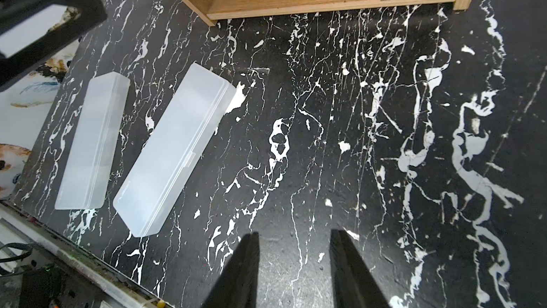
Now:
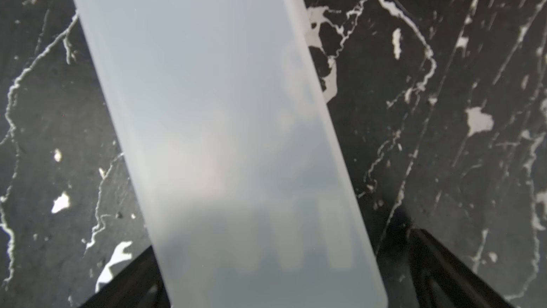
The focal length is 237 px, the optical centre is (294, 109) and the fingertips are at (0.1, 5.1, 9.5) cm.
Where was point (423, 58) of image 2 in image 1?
[318, 127]
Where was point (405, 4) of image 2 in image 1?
[308, 110]
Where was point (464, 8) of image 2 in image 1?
[329, 106]
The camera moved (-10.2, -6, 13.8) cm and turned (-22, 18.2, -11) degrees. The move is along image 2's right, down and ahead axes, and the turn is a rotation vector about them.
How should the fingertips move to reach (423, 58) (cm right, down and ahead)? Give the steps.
In image 1: (318, 127)
Lens distortion: small
With the camera's turn undone = (318, 127) rotated by (22, -18.2, 11) degrees = (246, 30)
Parallax in x = 246 − 423 = -177 px
Pixels from centre = 246 − 294 = -48 px
Depth = (focal length × move right − pixels from centre × move ahead) ÷ parallax = (237 × (-10.2) − (-48) × 13.8) ÷ (-177) = (-2417.4 − (-662.4)) ÷ (-177) = -1755 ÷ (-177) = 9.9 cm
Right of the camera ≈ 5.5 cm
Down from the camera ≈ -2.0 cm
Offset = (right, down, depth) − fingertips = (5.5, -2.0, 9.9) − (0.1, 5.1, 9.5) = (5.4, -7.1, 0.4) cm
Between the fingers? no
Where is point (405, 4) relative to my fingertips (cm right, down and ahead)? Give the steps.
In image 1: (308, 110)
Lens distortion: small
With the camera's turn undone = (308, 110) rotated by (22, -18.2, 11) degrees = (238, 8)
Parallax in x = 238 − 405 = -167 px
Pixels from centre = 238 − 294 = -56 px
Depth = (focal length × move right − pixels from centre × move ahead) ÷ parallax = (237 × (-10.2) − (-56) × 13.8) ÷ (-167) = (-2417.4 − (-772.8)) ÷ (-167) = -1644.6 ÷ (-167) = 9.8 cm
Right of the camera ≈ 4.6 cm
Down from the camera ≈ -4.1 cm
Offset = (right, down, depth) − fingertips = (4.6, -4.1, 9.8) − (0.1, 5.1, 9.5) = (4.5, -9.2, 0.3) cm
Between the fingers? no
